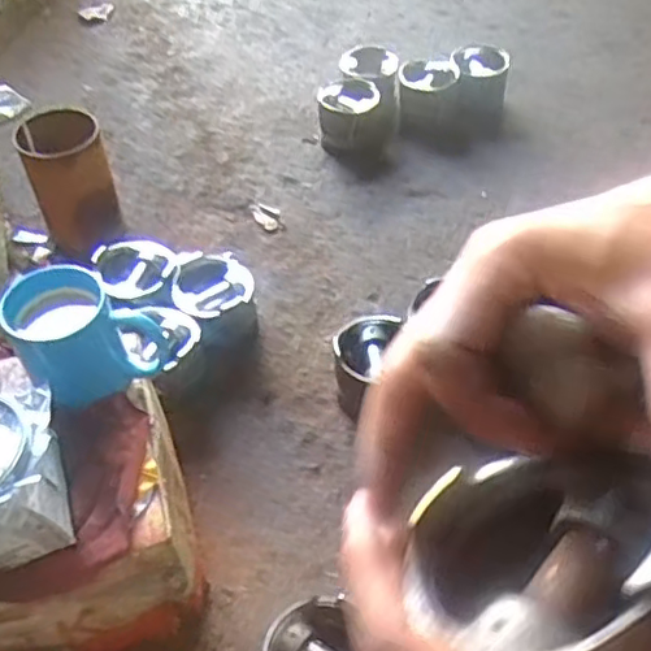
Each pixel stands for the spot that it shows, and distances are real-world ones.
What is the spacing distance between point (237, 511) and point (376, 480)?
0.553 m

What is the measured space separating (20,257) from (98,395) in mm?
445

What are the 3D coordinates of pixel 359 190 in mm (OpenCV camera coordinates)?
(50, -199, 1128)

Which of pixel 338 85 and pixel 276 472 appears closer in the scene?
pixel 276 472

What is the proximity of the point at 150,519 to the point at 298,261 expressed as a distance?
510mm

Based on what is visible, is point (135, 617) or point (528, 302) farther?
point (135, 617)

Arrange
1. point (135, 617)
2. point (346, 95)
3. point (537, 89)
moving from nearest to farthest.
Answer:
point (135, 617) → point (346, 95) → point (537, 89)

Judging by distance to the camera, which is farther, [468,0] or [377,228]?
[468,0]

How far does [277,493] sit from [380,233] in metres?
0.424

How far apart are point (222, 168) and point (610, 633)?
1.053 metres

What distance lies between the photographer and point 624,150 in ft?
3.941

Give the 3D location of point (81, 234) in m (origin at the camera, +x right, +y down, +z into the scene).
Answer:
(-0.313, -0.117, 1.000)

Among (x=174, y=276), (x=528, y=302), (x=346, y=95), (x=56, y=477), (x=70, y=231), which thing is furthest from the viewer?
(x=346, y=95)

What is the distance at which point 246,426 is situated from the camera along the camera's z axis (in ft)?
2.784

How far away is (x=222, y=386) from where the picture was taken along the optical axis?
0.864 metres

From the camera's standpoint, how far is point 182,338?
86.2 cm

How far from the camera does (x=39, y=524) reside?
529 mm

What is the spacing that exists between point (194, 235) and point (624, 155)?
68.7cm

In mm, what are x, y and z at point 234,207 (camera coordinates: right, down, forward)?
(-130, -169, 1103)

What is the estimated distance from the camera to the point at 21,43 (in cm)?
131.0

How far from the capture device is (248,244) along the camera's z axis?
1051 millimetres

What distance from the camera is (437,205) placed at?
1.095m

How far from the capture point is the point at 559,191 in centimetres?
115.3
